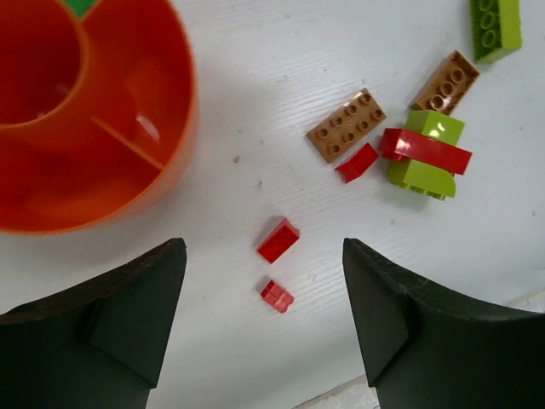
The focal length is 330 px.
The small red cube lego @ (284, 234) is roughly 0.7 inches across.
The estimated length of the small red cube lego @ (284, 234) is 1.3 inches.
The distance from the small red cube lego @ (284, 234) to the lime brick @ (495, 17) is 10.2 inches.
